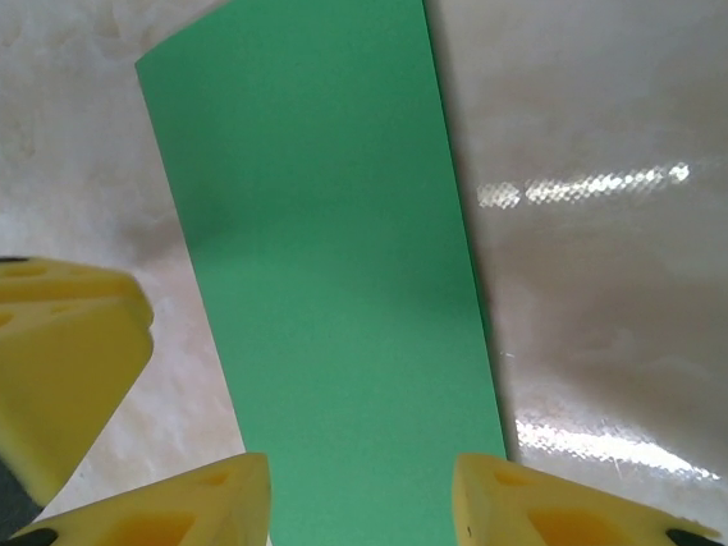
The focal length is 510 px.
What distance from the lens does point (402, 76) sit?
0.11m

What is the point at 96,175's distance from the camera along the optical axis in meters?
0.19

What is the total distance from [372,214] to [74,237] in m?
0.15

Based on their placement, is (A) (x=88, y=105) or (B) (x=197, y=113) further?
(A) (x=88, y=105)

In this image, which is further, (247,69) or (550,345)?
(247,69)

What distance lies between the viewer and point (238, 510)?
0.237 feet

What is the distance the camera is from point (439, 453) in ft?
0.43

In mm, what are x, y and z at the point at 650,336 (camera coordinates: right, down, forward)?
(56, 12, 97)

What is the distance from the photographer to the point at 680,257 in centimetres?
9.2

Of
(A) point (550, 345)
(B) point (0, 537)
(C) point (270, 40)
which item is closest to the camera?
(B) point (0, 537)

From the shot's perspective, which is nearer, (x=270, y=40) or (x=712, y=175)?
(x=712, y=175)

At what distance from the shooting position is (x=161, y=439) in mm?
213

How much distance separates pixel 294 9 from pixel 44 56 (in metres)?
0.13

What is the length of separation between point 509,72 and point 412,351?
0.07m

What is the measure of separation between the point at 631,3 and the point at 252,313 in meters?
0.12

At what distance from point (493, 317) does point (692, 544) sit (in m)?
0.06

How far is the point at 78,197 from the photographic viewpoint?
206 mm

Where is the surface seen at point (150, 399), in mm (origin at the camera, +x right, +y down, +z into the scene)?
(-91, 54, 211)

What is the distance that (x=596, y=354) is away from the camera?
10.4cm

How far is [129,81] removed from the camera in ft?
0.56

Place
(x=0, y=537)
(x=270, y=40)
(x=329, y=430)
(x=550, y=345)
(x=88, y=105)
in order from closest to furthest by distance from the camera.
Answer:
(x=0, y=537) → (x=550, y=345) → (x=270, y=40) → (x=329, y=430) → (x=88, y=105)

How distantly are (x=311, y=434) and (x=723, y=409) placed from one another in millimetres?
109

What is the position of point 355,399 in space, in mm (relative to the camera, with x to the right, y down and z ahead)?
(-3, 37, 144)
